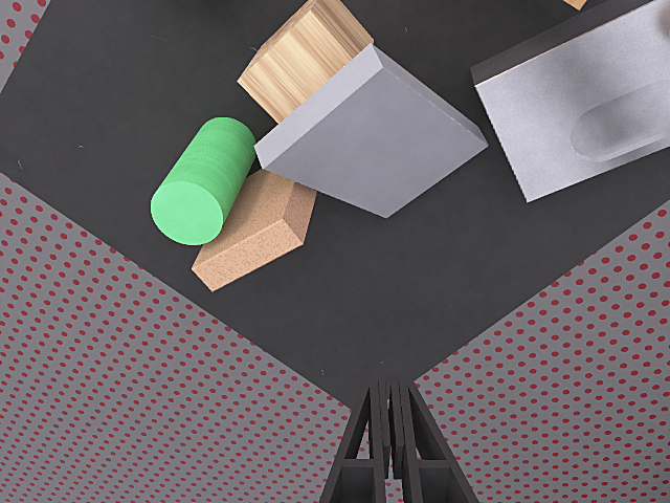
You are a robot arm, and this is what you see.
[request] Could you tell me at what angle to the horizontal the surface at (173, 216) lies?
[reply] Approx. 0°
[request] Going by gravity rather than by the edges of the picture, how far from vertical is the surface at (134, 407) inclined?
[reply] Approx. 90°
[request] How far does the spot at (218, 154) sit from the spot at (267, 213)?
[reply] Approx. 45 mm
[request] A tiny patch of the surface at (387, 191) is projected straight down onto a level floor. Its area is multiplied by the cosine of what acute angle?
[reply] Approx. 38°
